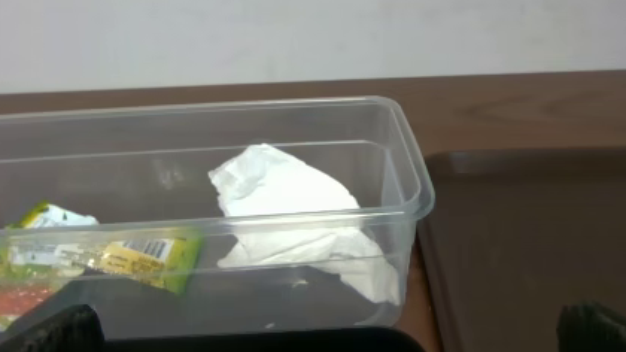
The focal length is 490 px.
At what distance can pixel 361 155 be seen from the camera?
353 millimetres

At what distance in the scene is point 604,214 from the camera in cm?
36.6

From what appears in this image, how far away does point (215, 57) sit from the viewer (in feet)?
1.95

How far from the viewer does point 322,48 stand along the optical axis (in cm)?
58.7

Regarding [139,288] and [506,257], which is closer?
[139,288]

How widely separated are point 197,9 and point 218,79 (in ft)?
0.29

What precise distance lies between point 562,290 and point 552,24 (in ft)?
1.27

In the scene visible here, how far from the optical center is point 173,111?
1.107ft

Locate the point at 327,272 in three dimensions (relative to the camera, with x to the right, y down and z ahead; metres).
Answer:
(0.008, 0.051, 0.263)

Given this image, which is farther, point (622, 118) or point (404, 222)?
point (622, 118)

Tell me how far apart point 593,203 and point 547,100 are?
19.4 centimetres

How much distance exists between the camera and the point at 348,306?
28.9cm

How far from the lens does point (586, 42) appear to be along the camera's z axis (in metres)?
0.58

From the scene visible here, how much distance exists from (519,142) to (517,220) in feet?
0.41

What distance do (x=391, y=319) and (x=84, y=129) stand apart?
24.6cm

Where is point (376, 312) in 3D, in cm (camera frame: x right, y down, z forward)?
(3.9, 8.3, 29.9)

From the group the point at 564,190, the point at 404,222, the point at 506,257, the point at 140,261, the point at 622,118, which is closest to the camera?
the point at 404,222

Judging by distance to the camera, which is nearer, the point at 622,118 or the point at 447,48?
the point at 622,118

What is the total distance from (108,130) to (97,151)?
0.02 meters

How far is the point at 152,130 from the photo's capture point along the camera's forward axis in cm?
34.5

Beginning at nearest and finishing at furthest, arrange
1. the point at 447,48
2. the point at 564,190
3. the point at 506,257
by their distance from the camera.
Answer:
the point at 506,257
the point at 564,190
the point at 447,48

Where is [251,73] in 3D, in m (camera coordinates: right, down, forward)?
(-0.077, -0.128, 0.606)

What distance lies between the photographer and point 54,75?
2.005ft
